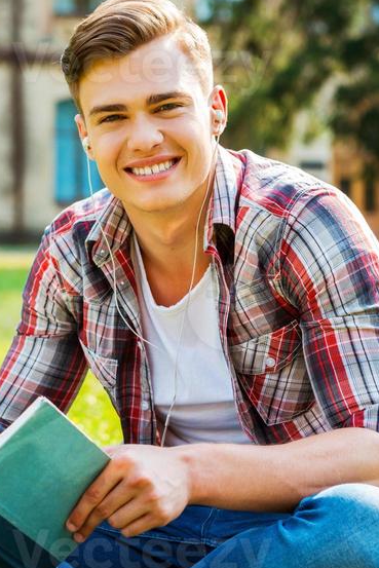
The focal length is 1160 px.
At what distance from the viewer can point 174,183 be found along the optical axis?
238 centimetres

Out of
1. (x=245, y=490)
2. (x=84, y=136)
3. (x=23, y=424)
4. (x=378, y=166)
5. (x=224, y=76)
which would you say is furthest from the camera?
(x=224, y=76)

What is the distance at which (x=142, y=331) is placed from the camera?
254cm

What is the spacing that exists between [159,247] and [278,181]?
305mm

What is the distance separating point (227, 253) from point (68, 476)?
72 centimetres

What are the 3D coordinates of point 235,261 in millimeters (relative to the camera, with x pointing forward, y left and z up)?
(2358, -93, 45)

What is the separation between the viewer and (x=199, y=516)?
2.40m

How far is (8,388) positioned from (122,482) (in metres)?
0.77

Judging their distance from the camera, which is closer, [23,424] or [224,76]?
[23,424]

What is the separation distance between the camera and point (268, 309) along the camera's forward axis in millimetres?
2356

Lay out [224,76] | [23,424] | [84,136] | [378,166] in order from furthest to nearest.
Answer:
[224,76], [378,166], [84,136], [23,424]

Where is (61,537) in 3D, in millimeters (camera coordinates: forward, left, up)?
(1920, 214, -424)

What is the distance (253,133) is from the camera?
1480 centimetres

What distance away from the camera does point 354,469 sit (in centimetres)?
209

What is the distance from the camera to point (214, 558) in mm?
2111

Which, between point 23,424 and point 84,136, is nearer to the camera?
point 23,424

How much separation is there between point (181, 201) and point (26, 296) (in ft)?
1.64

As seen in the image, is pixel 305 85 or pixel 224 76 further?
pixel 224 76

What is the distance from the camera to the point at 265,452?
210 cm

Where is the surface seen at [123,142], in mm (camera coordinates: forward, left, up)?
(2380, 134, 289)

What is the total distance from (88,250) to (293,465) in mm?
743

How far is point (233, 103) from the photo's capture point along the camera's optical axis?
1509 cm

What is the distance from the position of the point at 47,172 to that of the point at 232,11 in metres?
6.03
